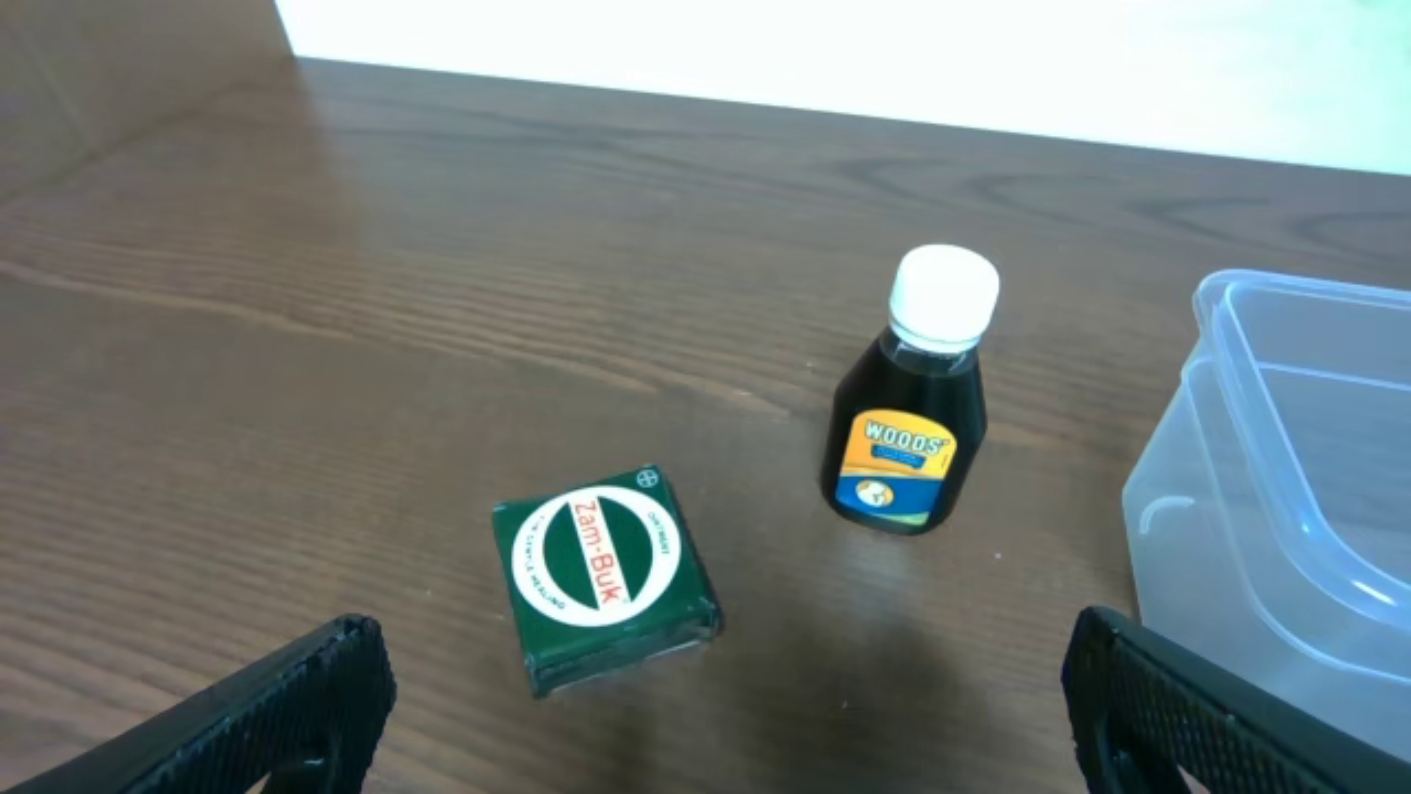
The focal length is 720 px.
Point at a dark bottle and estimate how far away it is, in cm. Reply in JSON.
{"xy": [909, 398], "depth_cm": 23.6}
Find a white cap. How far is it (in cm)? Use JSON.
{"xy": [949, 279], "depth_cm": 21.5}
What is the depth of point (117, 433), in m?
0.312
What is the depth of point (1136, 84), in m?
0.515
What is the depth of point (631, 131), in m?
0.544
